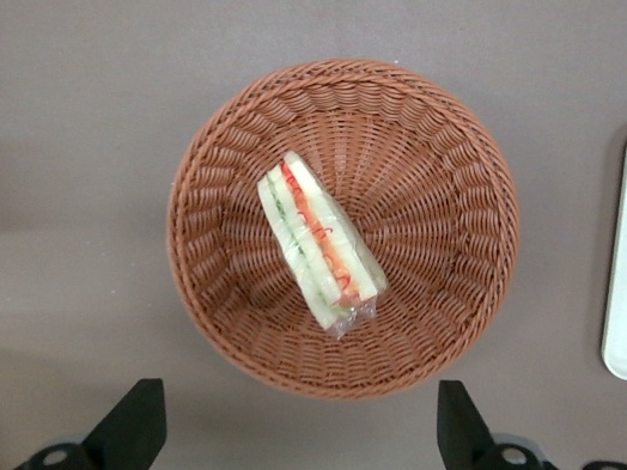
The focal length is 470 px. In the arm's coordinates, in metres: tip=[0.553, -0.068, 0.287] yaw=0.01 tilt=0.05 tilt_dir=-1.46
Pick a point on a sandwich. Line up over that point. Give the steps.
Sandwich: at (317, 245)
Spot straight below the gripper: (319, 257)
Gap right in the picture ≈ -0.002 m
Gap up in the picture ≈ 0.007 m
Picture right, in the arm's axes = (cos(yaw), sin(yaw)) = (cos(0.01), sin(0.01)) = (1.000, 0.010)
Picture up, in the arm's axes = (-sin(yaw), cos(yaw)) = (-0.010, 1.000)
Move = gap right * picture right + gap up * picture up = -0.002 * (1.000, 0.010) + 0.007 * (-0.010, 1.000) = (-0.002, 0.007) m
Target = tip + move = (0.553, -0.068) + (-0.002, 0.007) = (0.551, -0.061) m
Length of the move = sqrt((-0.002)^2 + 0.007^2) = 0.007 m
Lined up already (within 0.02 m)? 0.007 < 0.02, so yes
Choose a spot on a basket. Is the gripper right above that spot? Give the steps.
Basket: at (445, 171)
Spot straight below the gripper: (319, 257)
Gap right in the picture ≈ 0.112 m
Gap up in the picture ≈ 0.054 m
Picture right, in the arm's axes = (cos(yaw), sin(yaw)) = (cos(0.01), sin(0.01)) = (1.000, 0.010)
Picture up, in the arm's axes = (-sin(yaw), cos(yaw)) = (-0.010, 1.000)
Move = gap right * picture right + gap up * picture up = 0.112 * (1.000, 0.010) + 0.054 * (-0.010, 1.000) = (0.111, 0.055) m
Target = tip + move = (0.553, -0.068) + (0.111, 0.055) = (0.664, -0.013) m
Length of the move = sqrt(0.111^2 + 0.055^2) = 0.124 m
Lined up (within 0.02 m)? 0.124 >= 0.02, so no
